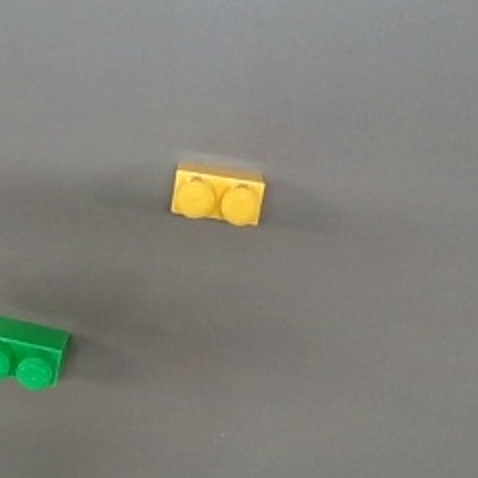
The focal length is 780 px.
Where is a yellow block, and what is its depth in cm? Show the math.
Location: (217, 197)
Edge pixels: (175, 187), (260, 201)
Span in the image = √((260 − 175)² + (201 − 187)²) = 86 px
Real span ≈ 6.0 cm
Distance = focal length × real span / span in the image = 780 × 6.0 / 86 = 54.4 cm
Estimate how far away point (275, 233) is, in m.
0.59
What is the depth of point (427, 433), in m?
0.63
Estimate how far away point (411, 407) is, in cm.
62.8
